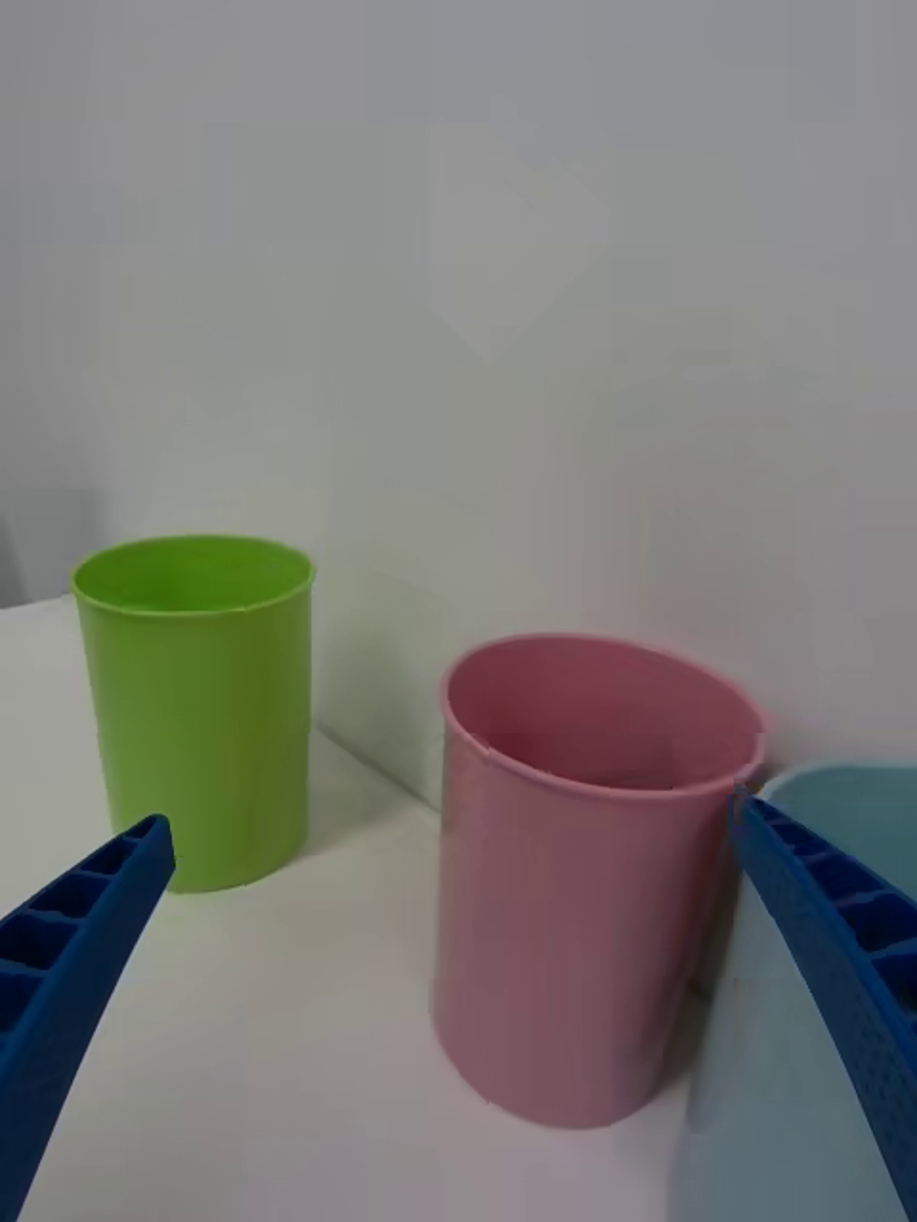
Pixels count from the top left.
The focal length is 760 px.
The width across the pink bin at <575, 898> works out to 14.3 centimetres.
Along its longest axis, the pink bin at <575, 898> measures 27.0 centimetres.
The estimated depth of the pink bin at <575, 898> from the camera is 34.1 centimetres.
Along the camera's viewing axis, the light blue bin at <774, 1108> is 28.4 centimetres out.
